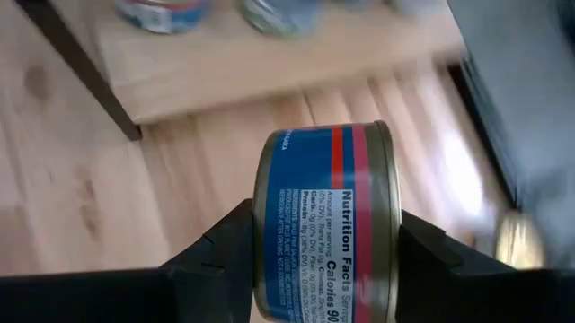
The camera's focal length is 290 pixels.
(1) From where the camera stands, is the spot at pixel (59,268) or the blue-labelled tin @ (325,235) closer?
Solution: The blue-labelled tin @ (325,235).
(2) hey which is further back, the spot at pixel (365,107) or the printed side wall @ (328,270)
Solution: The spot at pixel (365,107).
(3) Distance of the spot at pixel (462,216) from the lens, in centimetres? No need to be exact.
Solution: 37cm.
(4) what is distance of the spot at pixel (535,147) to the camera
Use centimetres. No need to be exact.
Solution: 39cm.
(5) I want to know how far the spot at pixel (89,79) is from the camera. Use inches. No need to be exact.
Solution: 7in.
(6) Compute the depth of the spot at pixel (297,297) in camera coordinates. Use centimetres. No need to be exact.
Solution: 8cm.
